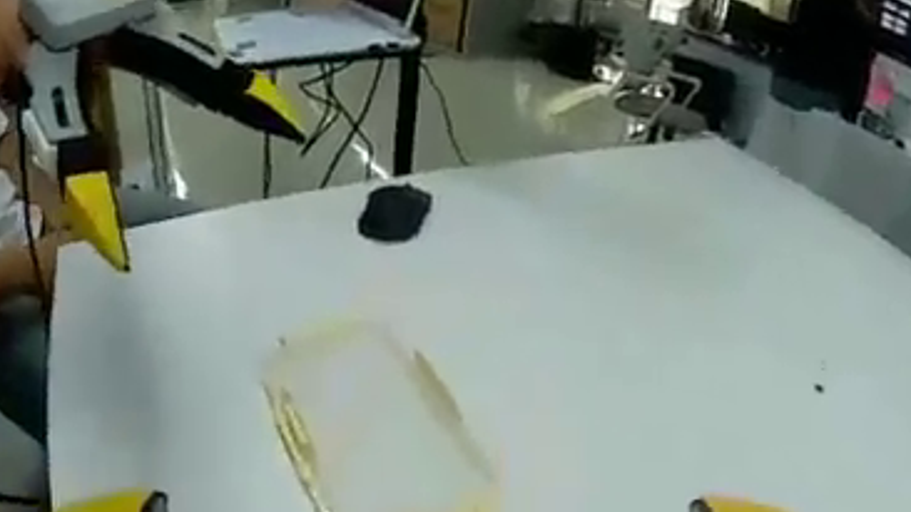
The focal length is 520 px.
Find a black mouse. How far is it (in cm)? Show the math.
Pixel: (397, 212)
Opposite edges: (367, 202), (422, 226)
Size in the image = sqrt((422 - 367)**2 + (226 - 202)**2) = 60 px
Physical size ~ 6.0 cm
Depth = focal length * physical size / size in the image = 520 * 6.0 / 60 = 52.0 cm
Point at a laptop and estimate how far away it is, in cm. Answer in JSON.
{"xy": [329, 23], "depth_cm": 75.8}
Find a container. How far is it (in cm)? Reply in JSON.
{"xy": [379, 446], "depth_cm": 31.6}
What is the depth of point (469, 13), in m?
4.360
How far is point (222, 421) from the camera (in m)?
0.317
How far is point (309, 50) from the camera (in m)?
0.630
